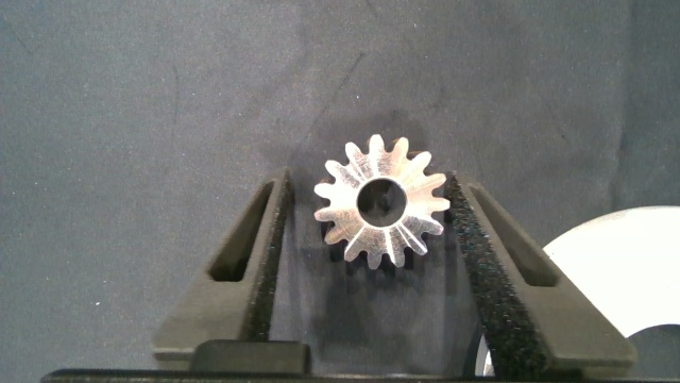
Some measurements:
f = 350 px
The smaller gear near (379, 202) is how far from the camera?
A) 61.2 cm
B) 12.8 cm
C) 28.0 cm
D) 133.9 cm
B)
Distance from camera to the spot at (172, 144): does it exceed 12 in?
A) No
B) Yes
A)
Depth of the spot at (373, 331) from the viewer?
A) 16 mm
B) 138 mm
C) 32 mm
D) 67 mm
B)
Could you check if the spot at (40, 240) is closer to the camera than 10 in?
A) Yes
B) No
A)
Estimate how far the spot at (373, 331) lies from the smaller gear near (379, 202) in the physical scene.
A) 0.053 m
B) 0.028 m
A)
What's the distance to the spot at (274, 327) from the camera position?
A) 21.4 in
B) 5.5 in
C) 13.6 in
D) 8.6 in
B)
